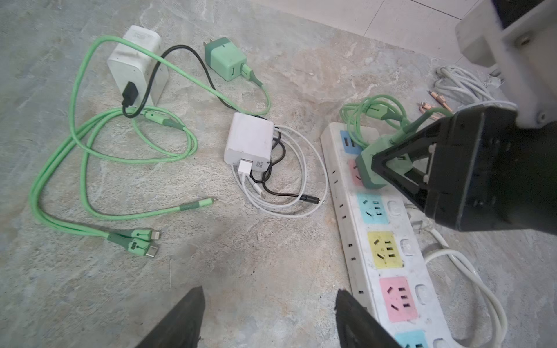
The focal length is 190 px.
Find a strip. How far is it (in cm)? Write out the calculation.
Position in the image: (343, 193)
Edges: (343, 251), (412, 226)
Size in pixels = sqrt((412 - 343)^2 + (251 - 226)^2) = 73 px
Physical size ≈ 8.7 cm
Depth = focal length * physical size / size in pixels = 190 * 8.7 / 73 = 22.6 cm
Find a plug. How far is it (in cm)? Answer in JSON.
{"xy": [370, 168], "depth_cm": 22.0}
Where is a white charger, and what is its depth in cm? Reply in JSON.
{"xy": [249, 140], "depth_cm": 21.3}
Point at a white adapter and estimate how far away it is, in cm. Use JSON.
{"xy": [138, 60], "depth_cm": 19.0}
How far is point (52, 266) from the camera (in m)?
0.154
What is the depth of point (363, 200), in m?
0.222
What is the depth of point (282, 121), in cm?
28.2
